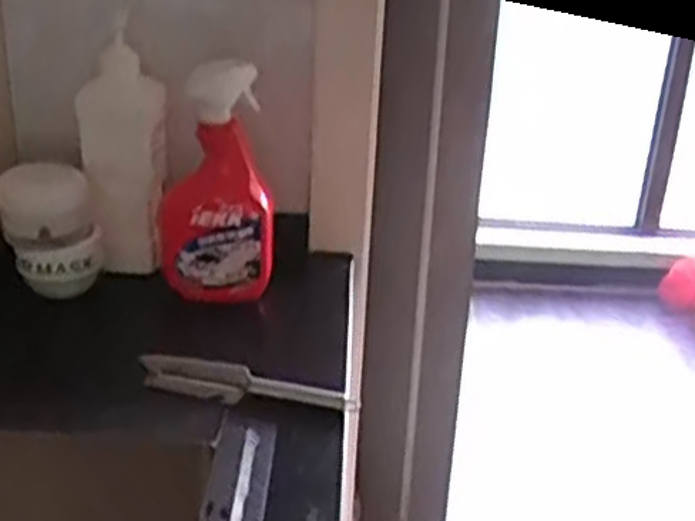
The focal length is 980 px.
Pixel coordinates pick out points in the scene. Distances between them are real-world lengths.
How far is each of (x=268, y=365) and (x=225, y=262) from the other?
137mm

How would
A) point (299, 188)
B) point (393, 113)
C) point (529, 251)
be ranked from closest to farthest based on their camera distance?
point (299, 188), point (393, 113), point (529, 251)

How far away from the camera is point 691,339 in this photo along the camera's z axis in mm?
2102

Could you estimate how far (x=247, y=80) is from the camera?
93.8 centimetres

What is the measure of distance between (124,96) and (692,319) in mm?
1551

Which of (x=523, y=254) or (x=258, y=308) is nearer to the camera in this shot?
(x=258, y=308)

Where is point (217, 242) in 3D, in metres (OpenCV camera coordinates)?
(-0.129, -0.018, 0.977)

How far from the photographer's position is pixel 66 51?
0.97 metres

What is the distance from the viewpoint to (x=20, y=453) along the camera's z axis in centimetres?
84.3

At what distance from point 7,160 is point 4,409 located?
0.26m

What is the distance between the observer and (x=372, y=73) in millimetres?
1022

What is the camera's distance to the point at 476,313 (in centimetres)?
236.7

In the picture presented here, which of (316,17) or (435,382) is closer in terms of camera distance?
(316,17)

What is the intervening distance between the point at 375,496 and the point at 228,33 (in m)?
0.84

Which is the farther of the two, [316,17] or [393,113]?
[393,113]

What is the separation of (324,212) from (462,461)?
63.94 inches

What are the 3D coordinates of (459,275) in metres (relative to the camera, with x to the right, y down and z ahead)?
(0.169, 0.023, 1.480)

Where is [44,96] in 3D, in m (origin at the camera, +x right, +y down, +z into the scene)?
(-0.309, -0.168, 1.010)

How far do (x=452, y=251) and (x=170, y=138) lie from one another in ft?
1.83

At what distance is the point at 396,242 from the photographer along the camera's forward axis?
60.54 inches

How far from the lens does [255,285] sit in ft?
3.29

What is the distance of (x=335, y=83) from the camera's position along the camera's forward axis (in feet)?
3.35

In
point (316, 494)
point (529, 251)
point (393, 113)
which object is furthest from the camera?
point (529, 251)
